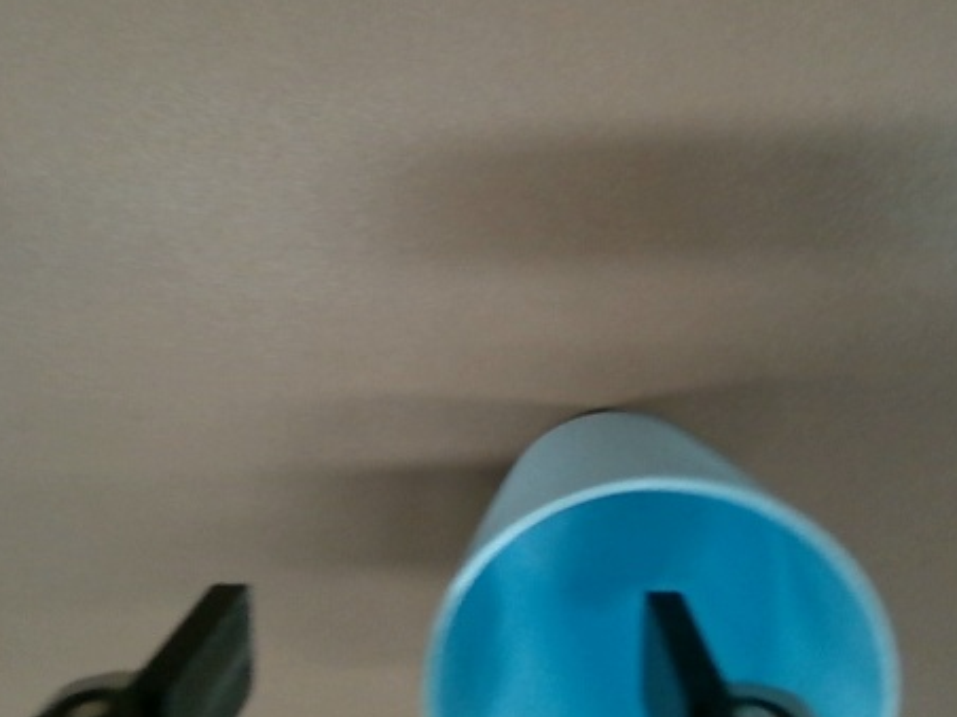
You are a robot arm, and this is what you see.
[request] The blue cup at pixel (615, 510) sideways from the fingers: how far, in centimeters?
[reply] right 4.1 centimeters
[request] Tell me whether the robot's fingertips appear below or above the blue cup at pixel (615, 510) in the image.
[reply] below
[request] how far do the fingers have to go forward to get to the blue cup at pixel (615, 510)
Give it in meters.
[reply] 0.050 meters
